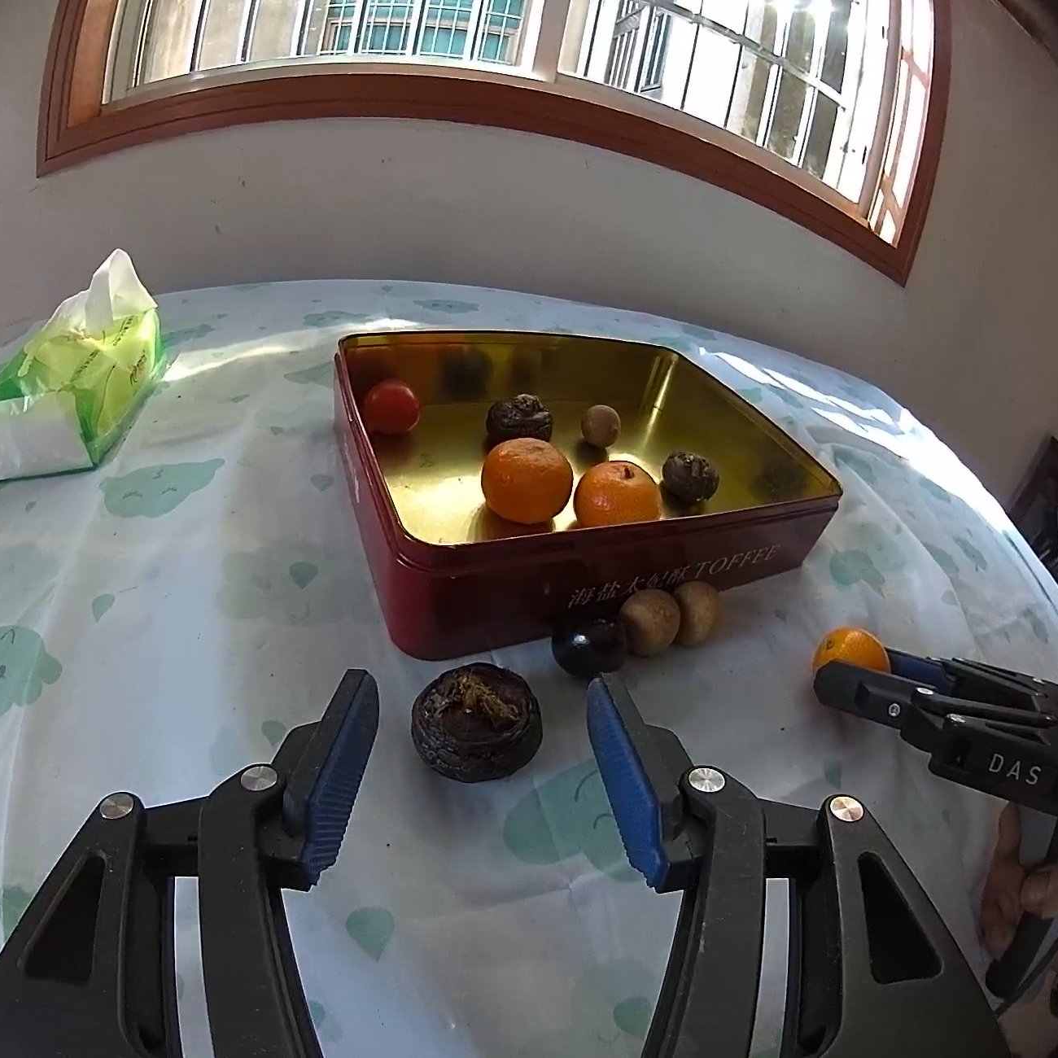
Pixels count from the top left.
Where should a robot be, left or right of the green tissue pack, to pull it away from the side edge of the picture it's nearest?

right

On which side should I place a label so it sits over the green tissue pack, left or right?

left

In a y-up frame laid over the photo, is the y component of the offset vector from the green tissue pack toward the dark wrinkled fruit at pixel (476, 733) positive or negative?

negative

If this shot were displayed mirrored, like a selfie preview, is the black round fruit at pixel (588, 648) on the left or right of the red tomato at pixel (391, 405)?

left

